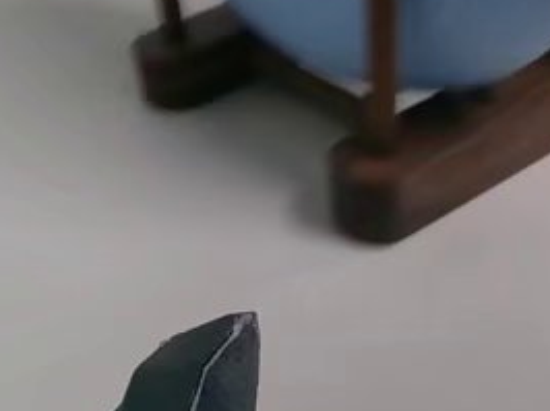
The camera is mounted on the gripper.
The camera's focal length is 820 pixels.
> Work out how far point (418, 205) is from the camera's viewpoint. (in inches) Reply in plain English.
8.0 inches or so.
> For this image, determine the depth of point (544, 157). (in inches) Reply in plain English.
I'd say 9.1 inches.
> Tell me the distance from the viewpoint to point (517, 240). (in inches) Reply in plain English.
That's 8.0 inches.
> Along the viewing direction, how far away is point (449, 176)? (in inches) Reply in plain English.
The camera is 8.2 inches from point (449, 176).
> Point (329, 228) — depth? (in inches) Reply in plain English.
Estimated at 8.4 inches.
